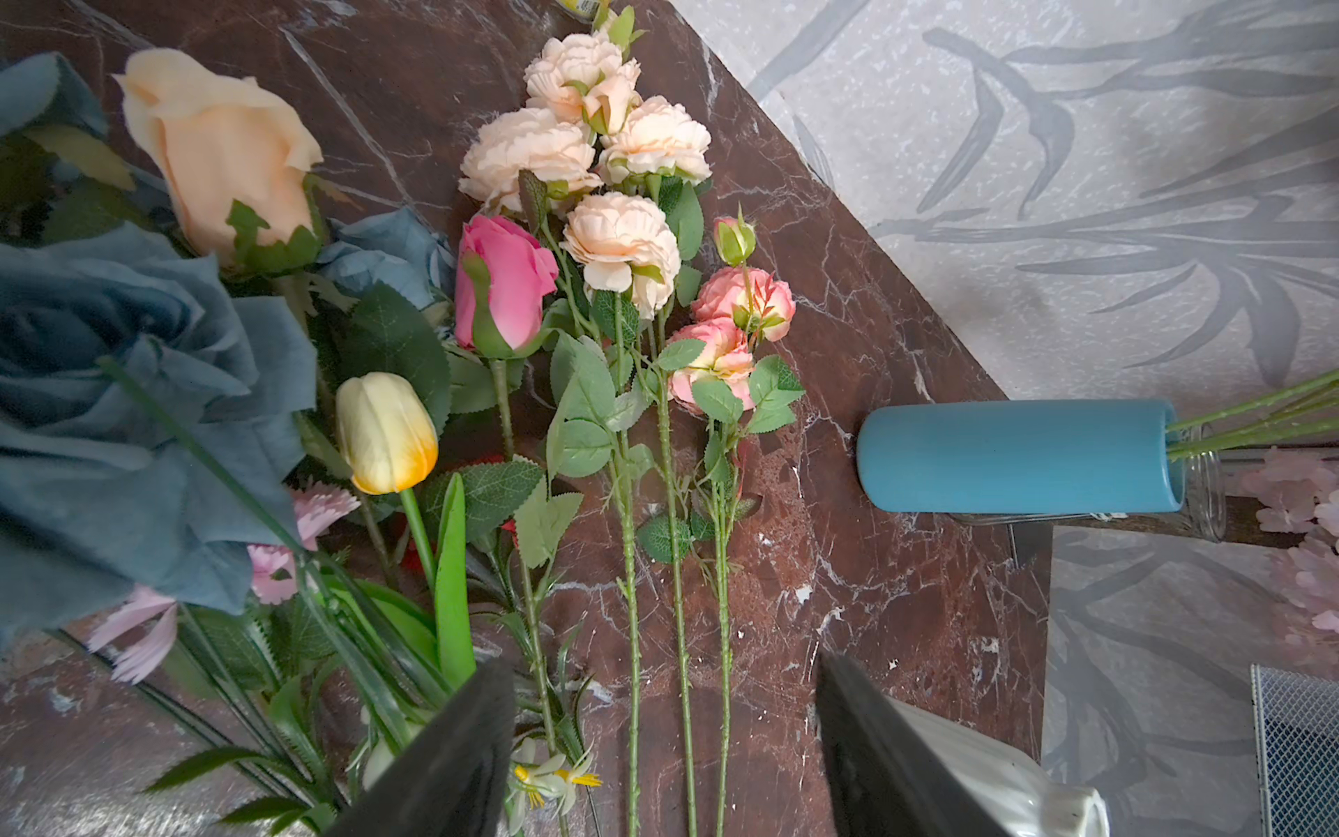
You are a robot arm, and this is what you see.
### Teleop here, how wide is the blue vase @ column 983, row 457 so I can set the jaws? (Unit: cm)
about 8.3cm

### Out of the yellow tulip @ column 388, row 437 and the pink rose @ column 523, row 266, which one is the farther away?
the pink rose

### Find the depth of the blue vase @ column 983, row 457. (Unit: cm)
about 37.5cm

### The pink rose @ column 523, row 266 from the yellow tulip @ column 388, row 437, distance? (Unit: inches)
about 3.4in

